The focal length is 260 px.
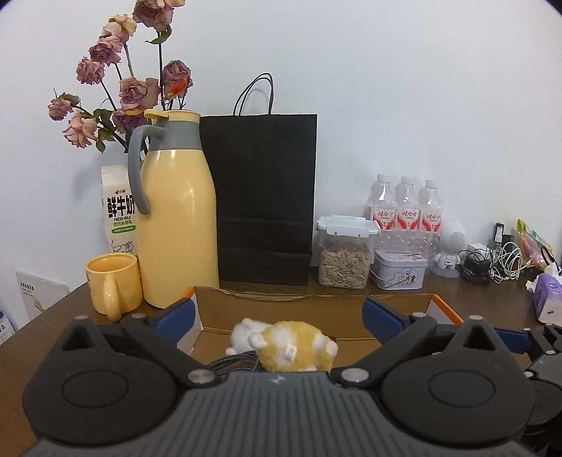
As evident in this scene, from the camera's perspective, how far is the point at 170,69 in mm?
365

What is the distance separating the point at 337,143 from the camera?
0.557 metres

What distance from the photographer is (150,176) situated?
34.3cm

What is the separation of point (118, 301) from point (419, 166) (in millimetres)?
667

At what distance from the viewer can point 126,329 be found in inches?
3.09

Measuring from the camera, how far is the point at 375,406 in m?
0.047

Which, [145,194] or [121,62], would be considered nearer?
[145,194]

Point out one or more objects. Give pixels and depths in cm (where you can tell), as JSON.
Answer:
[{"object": "plush toy", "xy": [286, 346], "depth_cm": 19.1}, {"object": "dark braided cord", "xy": [234, 364]}, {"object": "cardboard box", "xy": [316, 311], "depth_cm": 32.3}, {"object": "yellow jug", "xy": [176, 211], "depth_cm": 35.8}, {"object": "black paper bag", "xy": [263, 197], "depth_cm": 48.6}]

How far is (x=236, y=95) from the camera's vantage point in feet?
1.769

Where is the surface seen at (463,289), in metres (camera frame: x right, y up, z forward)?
(0.414, -0.122, 0.474)

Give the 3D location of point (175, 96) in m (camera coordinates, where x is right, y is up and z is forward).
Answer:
(-0.159, 0.213, 0.339)

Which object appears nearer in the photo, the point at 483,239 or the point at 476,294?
the point at 476,294

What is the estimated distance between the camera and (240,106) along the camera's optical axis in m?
0.543

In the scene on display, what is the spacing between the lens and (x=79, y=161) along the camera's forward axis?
0.592 meters

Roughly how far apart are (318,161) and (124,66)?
59.9 cm

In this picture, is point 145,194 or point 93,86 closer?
point 145,194

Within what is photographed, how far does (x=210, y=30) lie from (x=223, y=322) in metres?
0.658

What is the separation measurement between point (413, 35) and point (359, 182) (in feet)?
1.457
